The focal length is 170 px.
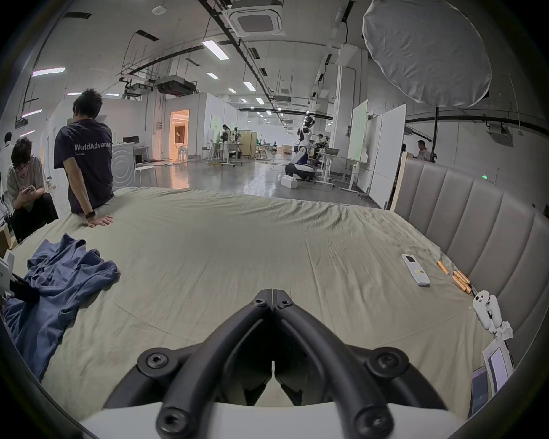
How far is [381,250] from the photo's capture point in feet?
1.60

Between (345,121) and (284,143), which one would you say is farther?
(284,143)

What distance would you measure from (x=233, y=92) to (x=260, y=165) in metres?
3.86

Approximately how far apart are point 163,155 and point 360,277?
27.103 feet

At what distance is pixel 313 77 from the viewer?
518.1cm

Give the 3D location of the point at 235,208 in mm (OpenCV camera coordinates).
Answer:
(-166, -47, 701)

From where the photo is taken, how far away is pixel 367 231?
0.61 meters

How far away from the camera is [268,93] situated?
19.153 feet

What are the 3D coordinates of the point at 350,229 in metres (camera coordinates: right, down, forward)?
(0.300, 0.038, 0.619)

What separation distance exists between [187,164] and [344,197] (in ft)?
17.04

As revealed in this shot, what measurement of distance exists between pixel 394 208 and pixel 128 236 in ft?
4.27

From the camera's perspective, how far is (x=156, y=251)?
37.8 centimetres

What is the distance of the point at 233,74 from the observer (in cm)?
504.9

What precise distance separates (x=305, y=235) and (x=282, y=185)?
2855mm

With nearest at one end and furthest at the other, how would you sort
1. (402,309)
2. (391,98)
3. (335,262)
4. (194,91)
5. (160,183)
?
1. (402,309)
2. (335,262)
3. (160,183)
4. (391,98)
5. (194,91)

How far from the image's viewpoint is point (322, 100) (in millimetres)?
5607

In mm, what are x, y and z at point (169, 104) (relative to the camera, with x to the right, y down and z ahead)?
(-4587, -5076, 5284)

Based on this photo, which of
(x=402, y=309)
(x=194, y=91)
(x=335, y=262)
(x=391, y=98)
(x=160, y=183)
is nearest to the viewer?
(x=402, y=309)

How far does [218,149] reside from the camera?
19.472 feet

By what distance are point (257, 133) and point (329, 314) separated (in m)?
6.68

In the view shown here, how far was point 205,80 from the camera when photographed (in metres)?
5.13

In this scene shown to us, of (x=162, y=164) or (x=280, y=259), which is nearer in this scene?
(x=280, y=259)
